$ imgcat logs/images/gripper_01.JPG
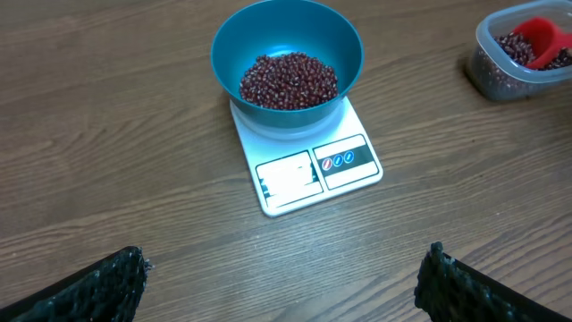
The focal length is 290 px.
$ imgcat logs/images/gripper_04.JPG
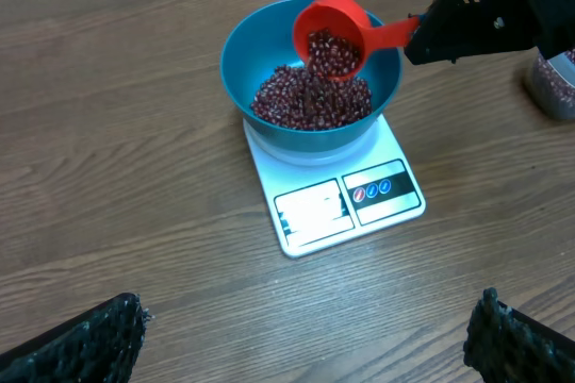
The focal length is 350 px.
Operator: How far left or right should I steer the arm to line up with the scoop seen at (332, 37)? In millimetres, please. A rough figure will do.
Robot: Right by 16mm.
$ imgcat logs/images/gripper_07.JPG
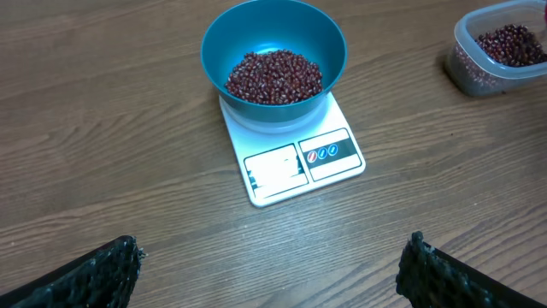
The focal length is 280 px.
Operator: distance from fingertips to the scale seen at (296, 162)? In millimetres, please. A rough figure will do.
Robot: 256mm.
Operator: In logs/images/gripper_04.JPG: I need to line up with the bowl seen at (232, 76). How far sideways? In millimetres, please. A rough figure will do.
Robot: Left by 77mm.
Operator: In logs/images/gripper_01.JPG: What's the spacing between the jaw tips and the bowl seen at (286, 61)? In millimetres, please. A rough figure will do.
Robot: 334mm.
